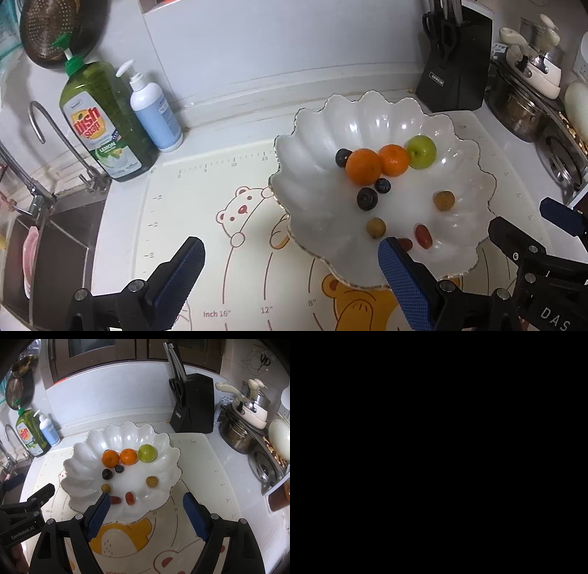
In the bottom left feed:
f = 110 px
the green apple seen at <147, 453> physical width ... 5.0 cm.
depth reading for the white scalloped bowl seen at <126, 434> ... 32.5 cm.
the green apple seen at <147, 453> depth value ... 27.4 cm.
